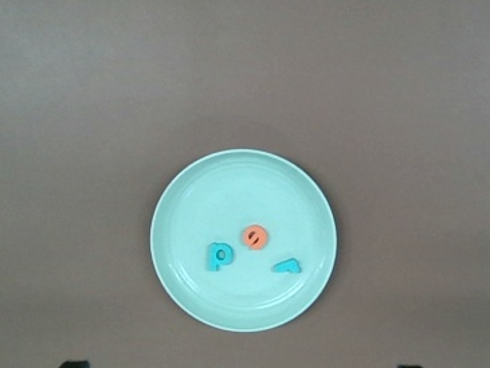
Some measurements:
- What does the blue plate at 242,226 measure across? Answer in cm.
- 19.9 centimetres.
